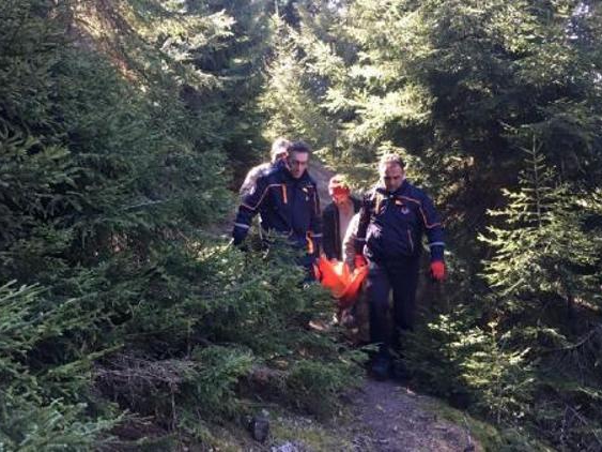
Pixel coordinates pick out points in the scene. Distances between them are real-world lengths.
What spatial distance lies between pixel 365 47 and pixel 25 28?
6442 mm

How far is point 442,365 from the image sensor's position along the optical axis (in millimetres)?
6771

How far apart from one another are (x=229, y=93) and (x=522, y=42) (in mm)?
8600

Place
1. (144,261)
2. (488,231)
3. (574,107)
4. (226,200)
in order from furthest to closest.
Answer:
(488,231)
(574,107)
(226,200)
(144,261)

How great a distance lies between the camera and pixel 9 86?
3.75 meters

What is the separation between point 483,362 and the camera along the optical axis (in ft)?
20.6

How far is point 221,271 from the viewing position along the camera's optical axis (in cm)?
486

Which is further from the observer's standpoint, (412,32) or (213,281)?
(412,32)

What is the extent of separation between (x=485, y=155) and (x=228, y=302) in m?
4.66

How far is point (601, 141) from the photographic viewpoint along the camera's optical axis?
22.6 feet

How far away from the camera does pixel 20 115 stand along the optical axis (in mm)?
3911

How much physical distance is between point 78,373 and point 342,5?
62.0 ft

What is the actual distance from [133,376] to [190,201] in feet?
5.06

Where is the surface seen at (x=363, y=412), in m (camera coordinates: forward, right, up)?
(6.05, 0.59, -1.77)

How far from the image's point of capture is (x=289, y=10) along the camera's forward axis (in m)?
27.9

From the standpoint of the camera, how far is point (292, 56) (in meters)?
18.4

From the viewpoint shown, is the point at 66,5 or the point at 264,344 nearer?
the point at 264,344

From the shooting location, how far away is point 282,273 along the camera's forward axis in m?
5.44

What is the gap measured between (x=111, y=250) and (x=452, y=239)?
4.81 meters

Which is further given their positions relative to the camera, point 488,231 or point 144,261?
point 488,231

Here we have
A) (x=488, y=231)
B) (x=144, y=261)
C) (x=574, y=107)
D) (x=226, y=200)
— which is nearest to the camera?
(x=144, y=261)

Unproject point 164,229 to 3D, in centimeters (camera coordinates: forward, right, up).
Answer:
(481, -104, -3)

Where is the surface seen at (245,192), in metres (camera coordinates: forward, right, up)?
(7.24, -0.63, 0.38)
